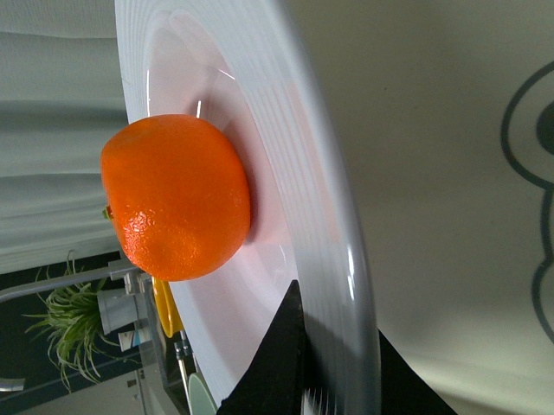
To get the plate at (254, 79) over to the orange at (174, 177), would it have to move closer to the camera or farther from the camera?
farther

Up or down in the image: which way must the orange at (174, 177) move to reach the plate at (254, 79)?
up

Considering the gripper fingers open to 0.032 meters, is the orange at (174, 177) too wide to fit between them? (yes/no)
yes

